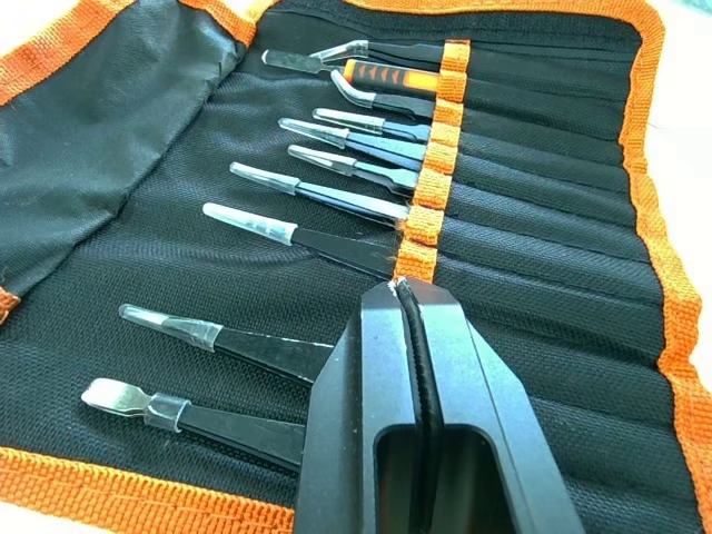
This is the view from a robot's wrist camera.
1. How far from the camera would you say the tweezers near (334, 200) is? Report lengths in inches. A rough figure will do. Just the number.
5
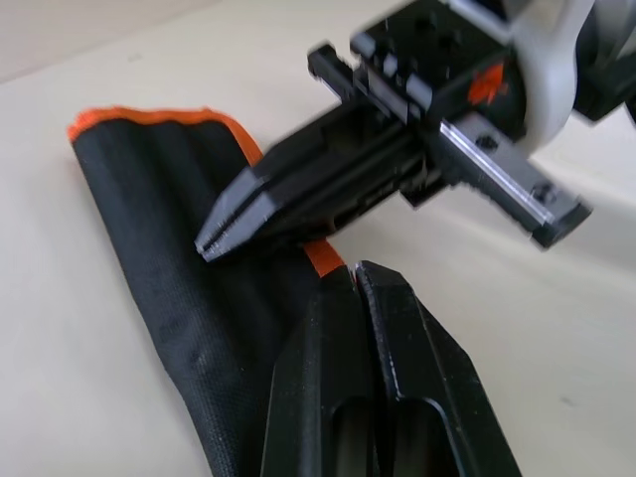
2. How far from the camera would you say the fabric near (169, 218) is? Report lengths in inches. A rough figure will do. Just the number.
5
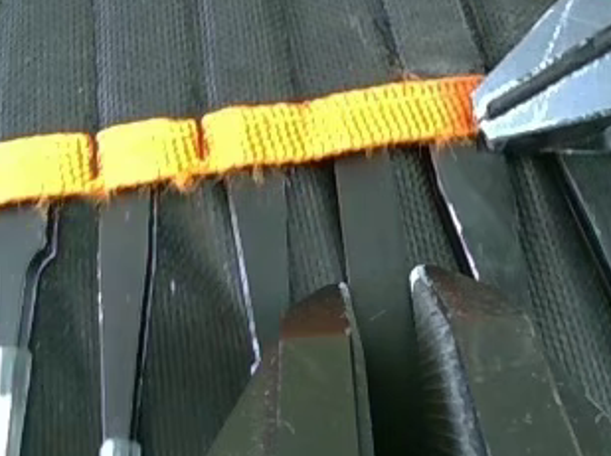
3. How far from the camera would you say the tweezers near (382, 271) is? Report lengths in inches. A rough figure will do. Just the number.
4
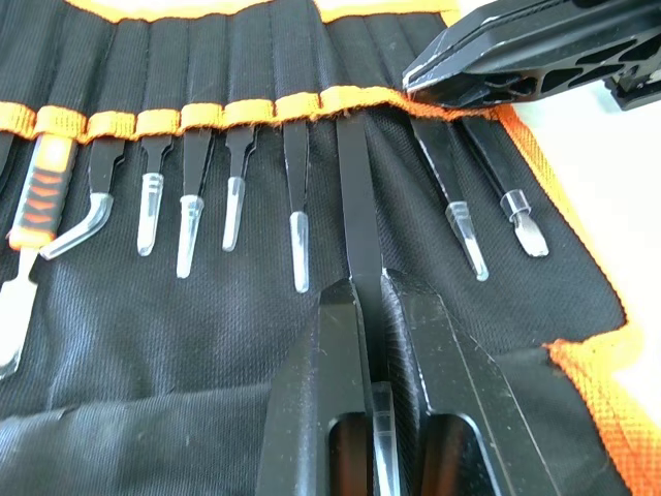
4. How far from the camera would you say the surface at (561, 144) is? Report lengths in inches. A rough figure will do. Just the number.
6
